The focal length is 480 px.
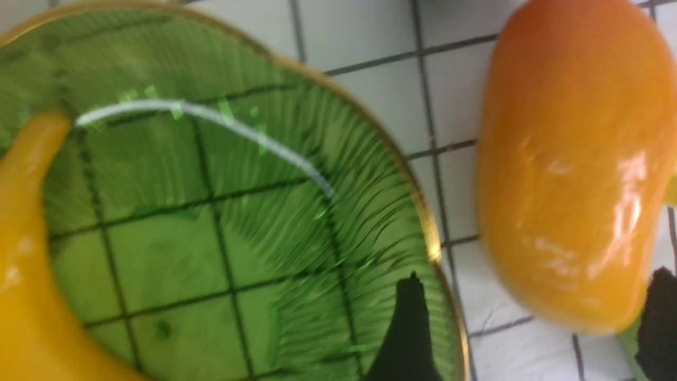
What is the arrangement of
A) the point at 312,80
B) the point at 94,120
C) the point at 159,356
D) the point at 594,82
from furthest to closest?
1. the point at 159,356
2. the point at 94,120
3. the point at 312,80
4. the point at 594,82

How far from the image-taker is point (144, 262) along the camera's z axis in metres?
0.218

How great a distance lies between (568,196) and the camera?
157 mm

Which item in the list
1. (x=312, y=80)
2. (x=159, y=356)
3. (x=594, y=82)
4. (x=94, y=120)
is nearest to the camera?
(x=594, y=82)

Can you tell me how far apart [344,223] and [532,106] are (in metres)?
0.090

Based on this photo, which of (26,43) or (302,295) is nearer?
(26,43)

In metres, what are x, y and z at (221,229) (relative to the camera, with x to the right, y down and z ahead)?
(-0.057, 0.014, 0.215)

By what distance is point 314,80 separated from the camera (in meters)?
0.173

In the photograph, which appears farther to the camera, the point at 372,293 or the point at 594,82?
the point at 372,293

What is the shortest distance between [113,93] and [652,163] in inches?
7.84

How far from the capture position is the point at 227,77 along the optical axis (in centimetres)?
18.8

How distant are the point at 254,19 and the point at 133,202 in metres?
0.096

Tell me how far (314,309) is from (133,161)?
0.338ft

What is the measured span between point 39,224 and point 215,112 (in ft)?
0.256

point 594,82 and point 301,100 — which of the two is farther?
point 301,100

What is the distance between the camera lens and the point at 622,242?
0.515ft

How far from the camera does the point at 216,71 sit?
187 mm

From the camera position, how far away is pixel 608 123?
15.3 centimetres

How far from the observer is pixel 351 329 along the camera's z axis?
0.216m

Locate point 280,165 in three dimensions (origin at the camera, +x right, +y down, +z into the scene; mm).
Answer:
(-30, -14, 207)

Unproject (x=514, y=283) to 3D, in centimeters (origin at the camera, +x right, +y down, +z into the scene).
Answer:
(6.0, 3.1, 17.3)

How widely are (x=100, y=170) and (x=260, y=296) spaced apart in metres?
0.089

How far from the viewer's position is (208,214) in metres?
0.214
